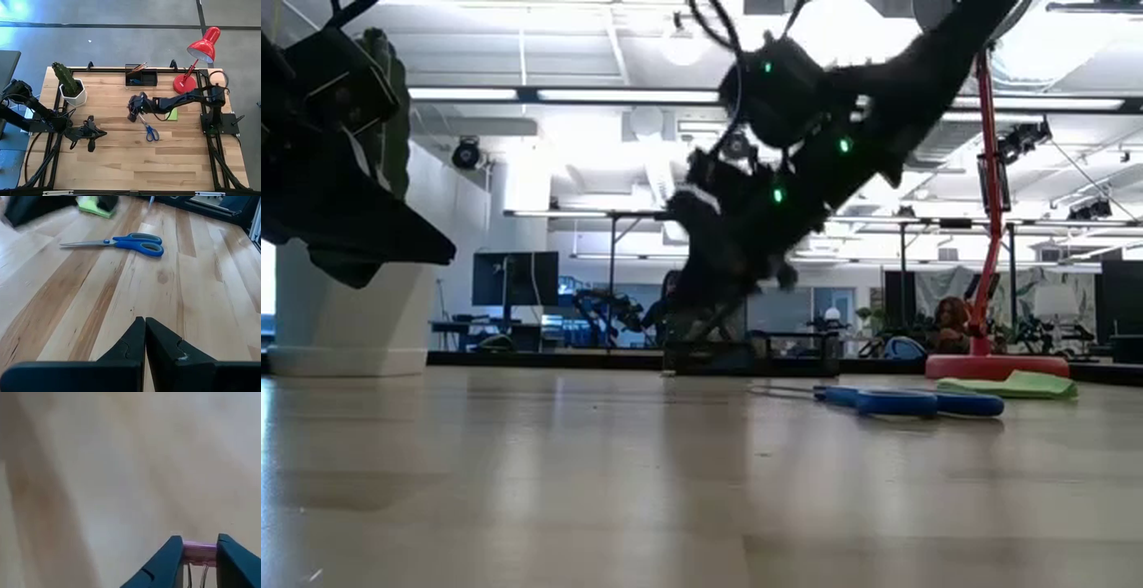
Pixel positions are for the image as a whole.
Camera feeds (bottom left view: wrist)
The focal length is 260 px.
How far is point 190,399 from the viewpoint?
0.804 feet

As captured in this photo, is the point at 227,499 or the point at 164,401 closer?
the point at 227,499

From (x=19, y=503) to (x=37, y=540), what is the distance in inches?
1.46

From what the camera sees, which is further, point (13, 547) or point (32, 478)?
point (32, 478)

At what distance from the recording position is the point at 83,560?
0.173m

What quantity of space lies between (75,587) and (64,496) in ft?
0.230

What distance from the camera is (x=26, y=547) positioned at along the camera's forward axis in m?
0.187

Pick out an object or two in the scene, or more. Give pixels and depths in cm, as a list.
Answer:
- small pink binder clip (196, 552): 9.9 cm

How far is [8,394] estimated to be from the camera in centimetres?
29.1

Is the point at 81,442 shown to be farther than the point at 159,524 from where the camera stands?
Yes

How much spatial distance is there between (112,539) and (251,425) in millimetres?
152

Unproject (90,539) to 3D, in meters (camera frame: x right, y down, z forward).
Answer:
(-0.026, 0.033, 0.181)

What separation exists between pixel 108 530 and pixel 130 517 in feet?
0.057

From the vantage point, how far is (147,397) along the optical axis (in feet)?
0.839

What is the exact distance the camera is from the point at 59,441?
241mm

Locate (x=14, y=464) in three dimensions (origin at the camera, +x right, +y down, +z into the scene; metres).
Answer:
(-0.094, -0.020, 0.233)

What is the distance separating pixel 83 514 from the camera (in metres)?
0.193

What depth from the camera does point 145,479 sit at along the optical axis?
0.661ft
